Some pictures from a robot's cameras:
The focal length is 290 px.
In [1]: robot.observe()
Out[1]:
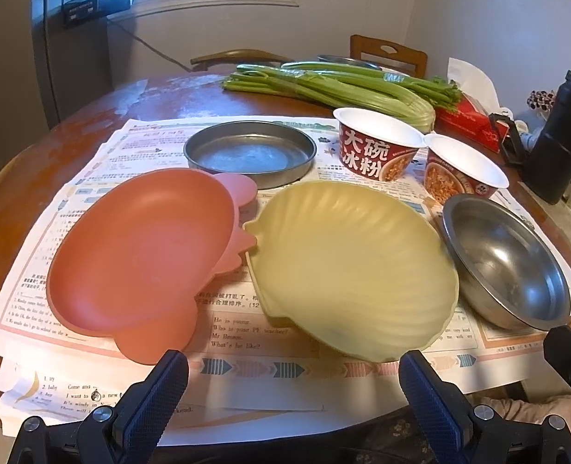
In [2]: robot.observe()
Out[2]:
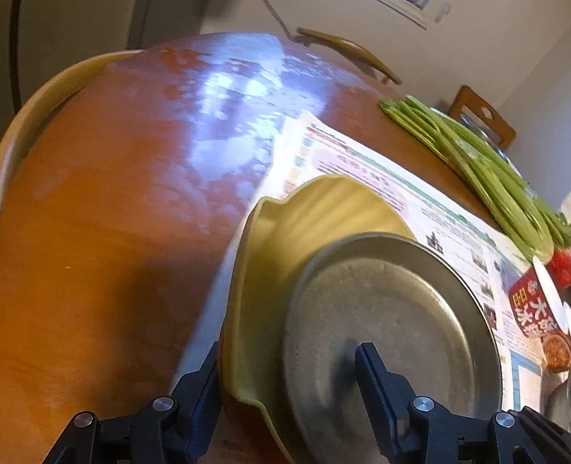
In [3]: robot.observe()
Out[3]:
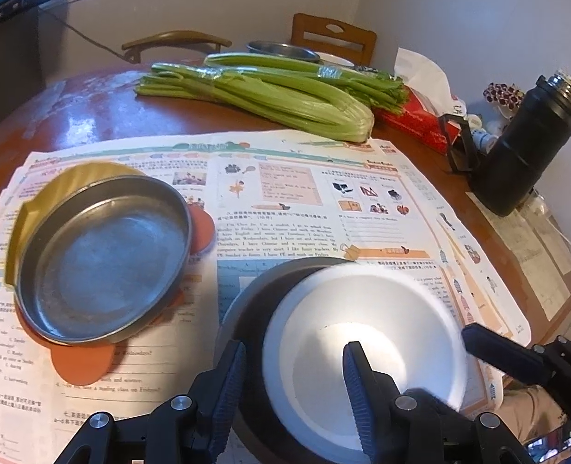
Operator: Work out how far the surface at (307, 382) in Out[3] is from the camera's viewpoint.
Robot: 135 millimeters
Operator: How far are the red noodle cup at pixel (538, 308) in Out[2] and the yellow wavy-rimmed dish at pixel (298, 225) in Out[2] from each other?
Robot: 297 millimeters
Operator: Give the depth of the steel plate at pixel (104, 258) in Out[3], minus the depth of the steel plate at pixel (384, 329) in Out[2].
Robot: 47 millimeters
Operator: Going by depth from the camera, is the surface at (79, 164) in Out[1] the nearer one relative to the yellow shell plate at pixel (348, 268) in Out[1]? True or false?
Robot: false
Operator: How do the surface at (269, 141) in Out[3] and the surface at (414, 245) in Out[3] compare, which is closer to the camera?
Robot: the surface at (414, 245) in Out[3]
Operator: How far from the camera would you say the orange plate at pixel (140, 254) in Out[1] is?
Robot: 186 millimeters
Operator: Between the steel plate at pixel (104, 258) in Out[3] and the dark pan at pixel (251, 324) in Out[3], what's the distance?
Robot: 120 millimeters
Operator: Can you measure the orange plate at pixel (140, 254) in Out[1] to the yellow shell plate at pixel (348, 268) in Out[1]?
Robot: 149 millimeters
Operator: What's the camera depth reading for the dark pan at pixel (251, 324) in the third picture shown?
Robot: 149 millimeters
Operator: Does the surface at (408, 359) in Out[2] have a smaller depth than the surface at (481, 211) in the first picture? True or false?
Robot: true
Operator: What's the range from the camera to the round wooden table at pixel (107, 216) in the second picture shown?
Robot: 144 millimeters
